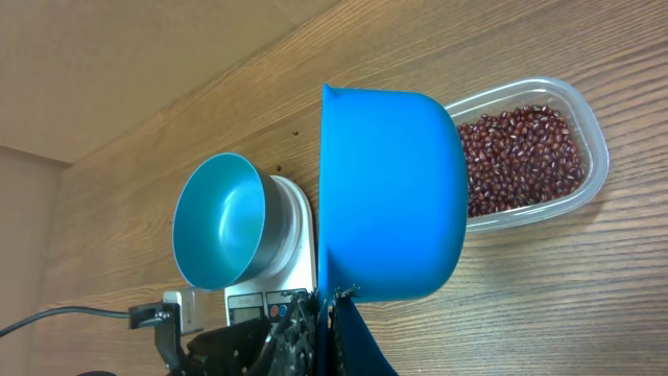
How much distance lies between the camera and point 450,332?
333 mm

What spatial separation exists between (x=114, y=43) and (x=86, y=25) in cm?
4.3

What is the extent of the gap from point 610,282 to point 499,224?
0.345 feet

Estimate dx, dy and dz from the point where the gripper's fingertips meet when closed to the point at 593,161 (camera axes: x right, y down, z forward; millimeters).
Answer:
(194, -53, 153)

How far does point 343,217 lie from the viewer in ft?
0.299

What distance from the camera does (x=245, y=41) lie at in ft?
1.902

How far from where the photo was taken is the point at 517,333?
0.995 ft

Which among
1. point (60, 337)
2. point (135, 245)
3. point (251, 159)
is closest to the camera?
point (251, 159)

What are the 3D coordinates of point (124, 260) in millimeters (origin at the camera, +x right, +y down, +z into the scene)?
(-418, 150, 682)

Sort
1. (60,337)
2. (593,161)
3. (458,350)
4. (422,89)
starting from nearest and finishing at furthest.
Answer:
(593,161) → (458,350) → (422,89) → (60,337)

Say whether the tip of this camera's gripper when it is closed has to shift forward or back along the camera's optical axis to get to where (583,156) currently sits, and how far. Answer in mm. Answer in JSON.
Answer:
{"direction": "forward", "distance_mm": 168}

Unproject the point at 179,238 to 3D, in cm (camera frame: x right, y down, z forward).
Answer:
(-19.9, 6.9, 44.3)

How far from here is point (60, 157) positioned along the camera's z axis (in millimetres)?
883

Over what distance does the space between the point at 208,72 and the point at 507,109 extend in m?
0.538

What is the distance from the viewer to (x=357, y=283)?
0.096 m

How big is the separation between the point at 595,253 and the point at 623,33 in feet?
0.671

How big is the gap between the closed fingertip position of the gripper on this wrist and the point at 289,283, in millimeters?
345

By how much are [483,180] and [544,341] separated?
0.487 ft

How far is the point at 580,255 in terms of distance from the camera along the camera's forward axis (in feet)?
0.954

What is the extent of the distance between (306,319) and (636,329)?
31.9 cm

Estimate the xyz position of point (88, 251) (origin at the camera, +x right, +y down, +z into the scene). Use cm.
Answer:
(-56.1, 15.0, 77.6)

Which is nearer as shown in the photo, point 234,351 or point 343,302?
point 343,302

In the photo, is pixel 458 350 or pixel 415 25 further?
pixel 415 25

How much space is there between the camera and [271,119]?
1.773 feet

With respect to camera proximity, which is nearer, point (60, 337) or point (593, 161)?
point (593, 161)

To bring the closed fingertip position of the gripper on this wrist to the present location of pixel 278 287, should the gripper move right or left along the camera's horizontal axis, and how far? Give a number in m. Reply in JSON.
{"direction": "left", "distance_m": 0.067}

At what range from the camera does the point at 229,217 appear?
1.573 feet
